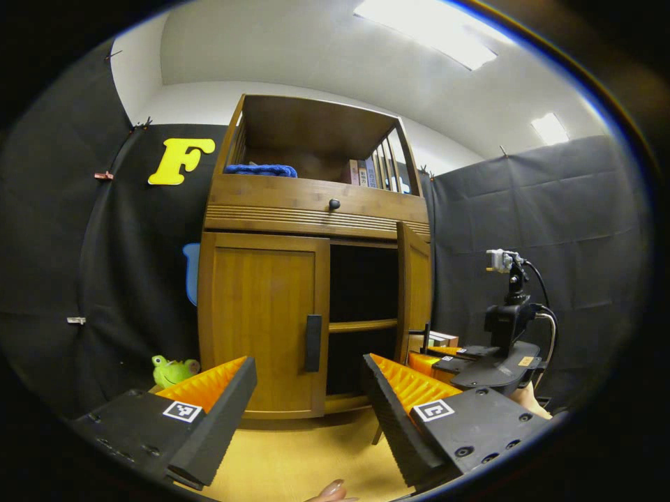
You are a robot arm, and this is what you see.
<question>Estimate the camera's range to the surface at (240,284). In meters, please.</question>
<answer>0.424 meters</answer>
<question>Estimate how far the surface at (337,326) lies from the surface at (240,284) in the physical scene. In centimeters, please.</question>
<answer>24.4 centimeters</answer>
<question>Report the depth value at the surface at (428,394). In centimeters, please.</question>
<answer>8.3 centimeters</answer>
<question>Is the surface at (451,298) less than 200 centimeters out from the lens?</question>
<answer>yes</answer>
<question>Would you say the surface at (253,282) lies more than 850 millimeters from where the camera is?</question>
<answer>no</answer>
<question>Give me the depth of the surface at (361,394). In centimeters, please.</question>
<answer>55.9 centimeters</answer>
